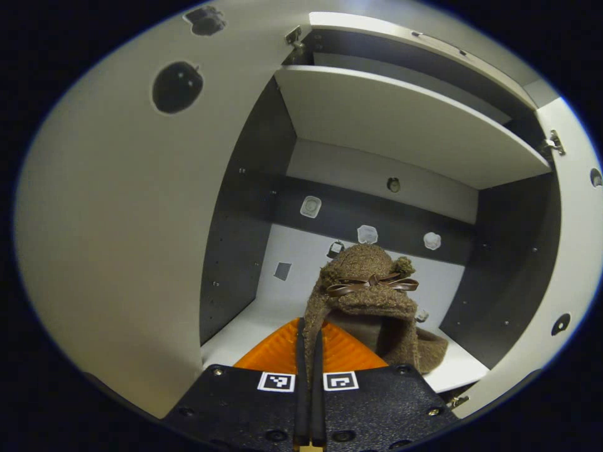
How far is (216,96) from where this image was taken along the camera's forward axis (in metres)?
0.102

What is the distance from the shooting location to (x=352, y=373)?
61 mm

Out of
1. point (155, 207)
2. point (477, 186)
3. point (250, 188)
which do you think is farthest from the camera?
point (477, 186)

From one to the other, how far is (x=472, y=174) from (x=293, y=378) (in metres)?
0.473

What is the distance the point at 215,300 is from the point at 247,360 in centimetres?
18.7

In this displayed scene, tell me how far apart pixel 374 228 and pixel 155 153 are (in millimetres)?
394

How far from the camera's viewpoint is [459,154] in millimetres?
252

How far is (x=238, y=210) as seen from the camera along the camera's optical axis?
251 mm

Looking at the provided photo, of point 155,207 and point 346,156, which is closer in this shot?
point 155,207

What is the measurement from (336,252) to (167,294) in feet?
1.120

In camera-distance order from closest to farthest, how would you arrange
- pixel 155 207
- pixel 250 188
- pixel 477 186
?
pixel 155 207, pixel 250 188, pixel 477 186

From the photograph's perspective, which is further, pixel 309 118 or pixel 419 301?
pixel 419 301

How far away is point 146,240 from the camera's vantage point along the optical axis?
0.090 m

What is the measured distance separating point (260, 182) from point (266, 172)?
25mm

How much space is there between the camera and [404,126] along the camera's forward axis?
249 millimetres

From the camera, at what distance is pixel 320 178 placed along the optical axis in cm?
40.6

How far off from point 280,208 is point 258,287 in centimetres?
21.2

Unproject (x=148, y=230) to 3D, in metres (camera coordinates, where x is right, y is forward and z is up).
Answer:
(-0.087, 0.090, -0.002)

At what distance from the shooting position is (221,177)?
153 millimetres

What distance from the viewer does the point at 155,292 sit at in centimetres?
10.1

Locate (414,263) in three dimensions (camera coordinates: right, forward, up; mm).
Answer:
(248, 383, -94)

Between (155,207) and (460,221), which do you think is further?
(460,221)

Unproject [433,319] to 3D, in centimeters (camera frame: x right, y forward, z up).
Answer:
(33.4, 37.8, -27.1)
